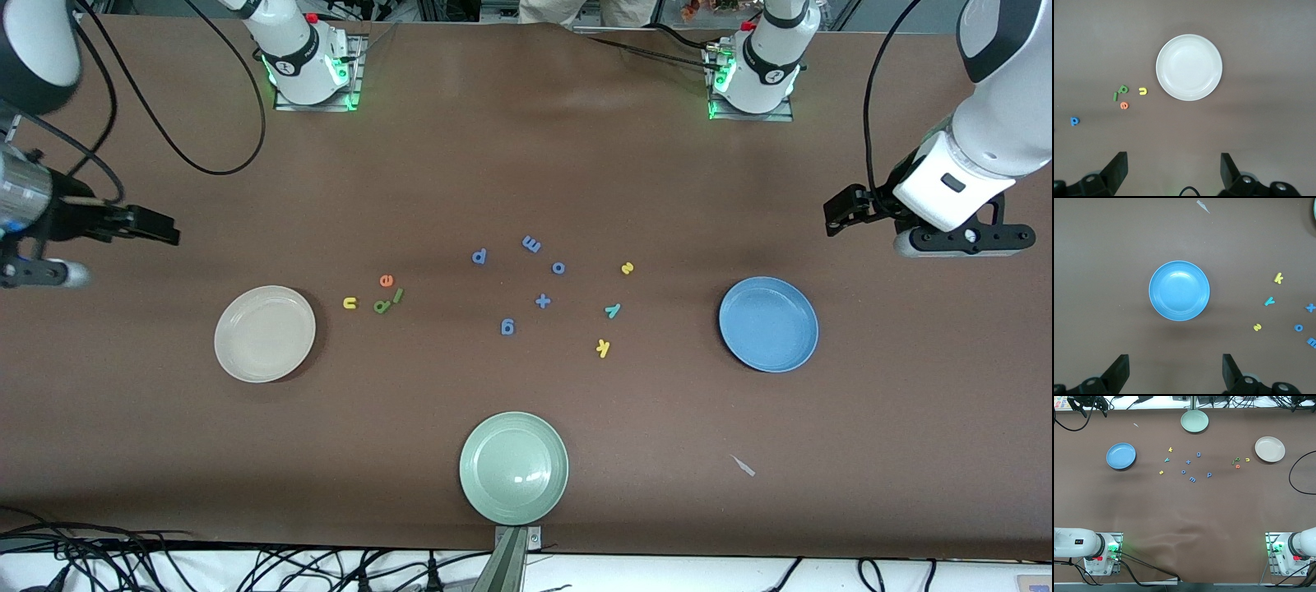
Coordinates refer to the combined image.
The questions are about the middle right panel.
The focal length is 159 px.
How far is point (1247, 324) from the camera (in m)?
0.552
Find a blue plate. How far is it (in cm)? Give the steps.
Pixel: (1179, 290)
Edge pixels: (1157, 269), (1200, 312)
Span in the image = √((1200 − 1157)² + (312 − 269)²) = 61 px
Real span ≈ 19.9 cm
Distance = focal length × real span ÷ span in the image = 159 × 19.9 ÷ 61 = 51.9 cm
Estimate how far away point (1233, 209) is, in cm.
49.8
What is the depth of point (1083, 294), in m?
0.549
